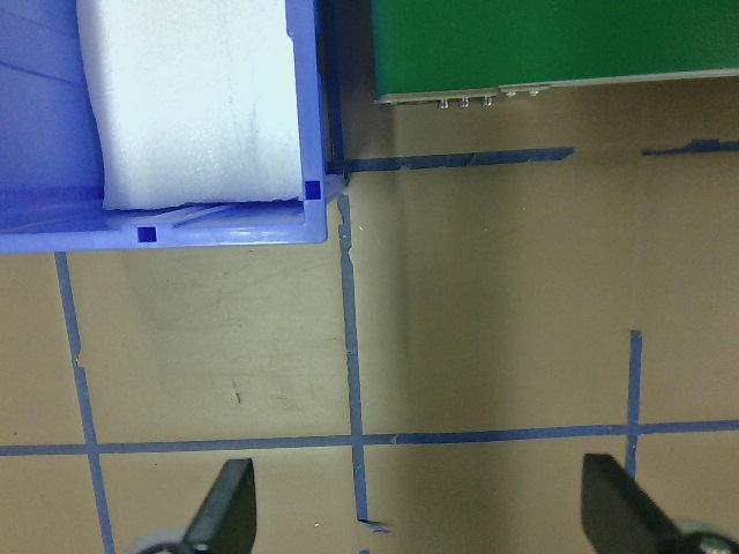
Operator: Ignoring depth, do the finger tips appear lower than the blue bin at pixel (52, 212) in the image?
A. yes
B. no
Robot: A.
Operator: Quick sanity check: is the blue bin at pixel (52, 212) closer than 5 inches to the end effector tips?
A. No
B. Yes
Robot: A.
